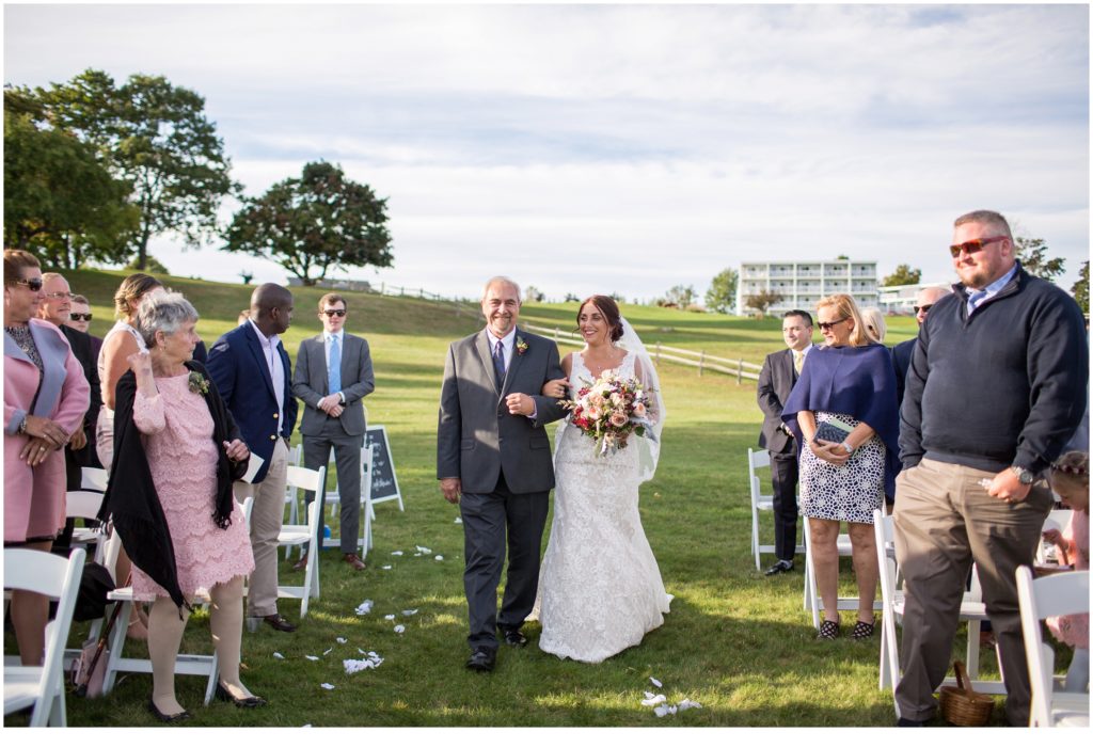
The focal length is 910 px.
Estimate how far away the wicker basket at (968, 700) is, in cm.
457.0
